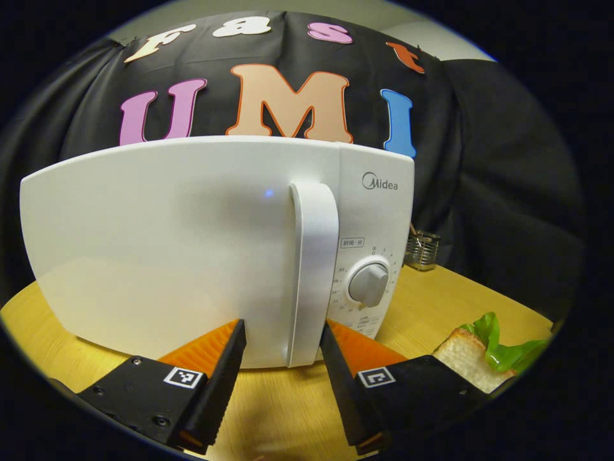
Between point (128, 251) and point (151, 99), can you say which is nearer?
point (128, 251)

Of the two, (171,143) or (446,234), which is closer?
(171,143)

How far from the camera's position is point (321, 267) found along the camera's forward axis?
110mm

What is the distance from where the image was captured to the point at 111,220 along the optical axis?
9.0cm

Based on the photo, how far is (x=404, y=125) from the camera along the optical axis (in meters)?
0.54

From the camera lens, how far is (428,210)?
0.65m

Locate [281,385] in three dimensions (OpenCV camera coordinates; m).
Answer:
(-0.019, 0.175, 0.147)

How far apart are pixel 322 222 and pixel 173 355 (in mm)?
115

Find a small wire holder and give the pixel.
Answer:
(423, 250)

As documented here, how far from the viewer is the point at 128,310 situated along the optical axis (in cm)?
10.7

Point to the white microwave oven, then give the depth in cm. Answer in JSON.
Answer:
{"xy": [179, 250], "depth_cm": 11.0}

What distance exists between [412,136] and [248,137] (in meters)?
0.67

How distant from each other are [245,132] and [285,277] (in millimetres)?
445

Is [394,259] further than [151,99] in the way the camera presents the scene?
No

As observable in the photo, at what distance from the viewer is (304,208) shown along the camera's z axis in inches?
4.08

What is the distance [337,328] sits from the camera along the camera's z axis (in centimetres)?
12.7

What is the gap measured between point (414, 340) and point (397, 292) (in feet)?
0.51

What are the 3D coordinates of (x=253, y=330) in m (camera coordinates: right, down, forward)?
(-0.039, 0.088, 0.138)

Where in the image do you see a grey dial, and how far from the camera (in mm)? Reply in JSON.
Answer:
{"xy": [368, 283], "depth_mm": 146}

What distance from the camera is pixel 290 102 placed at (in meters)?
0.43

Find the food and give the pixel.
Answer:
(485,351)

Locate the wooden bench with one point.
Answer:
[287,409]
